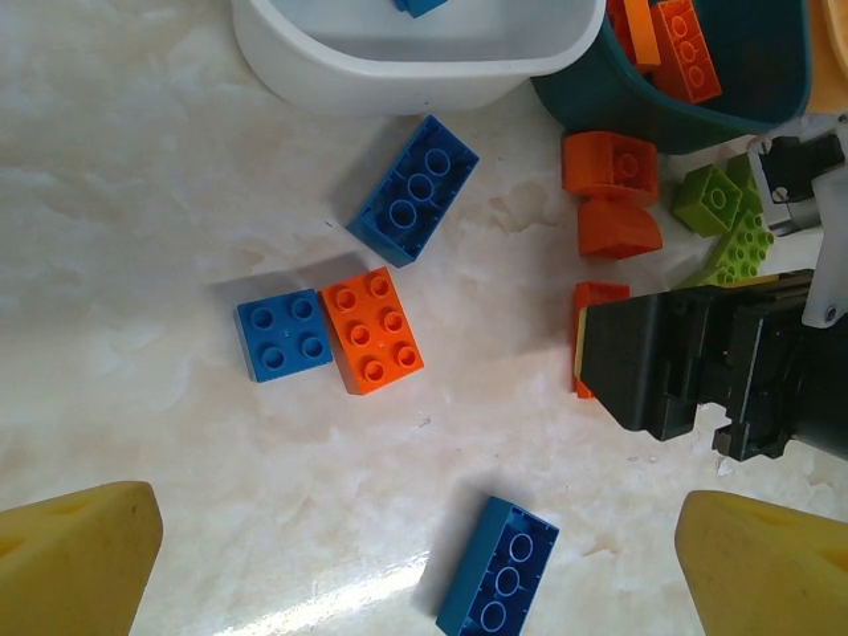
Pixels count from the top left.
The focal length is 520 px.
the small square blue brick located at (x=284, y=330) real width (centimetres):
3
the slim orange brick located at (x=363, y=308) aperture needed (centimetres):
3
the slim orange brick located at (x=363, y=308) tip-to-tip length (centimetres):
5
farther item, the small square blue brick located at (x=284, y=330) vs the blue lego located at (x=510, y=543):
blue lego
the slim orange brick located at (x=363, y=308) observed depth (centimetres):
22
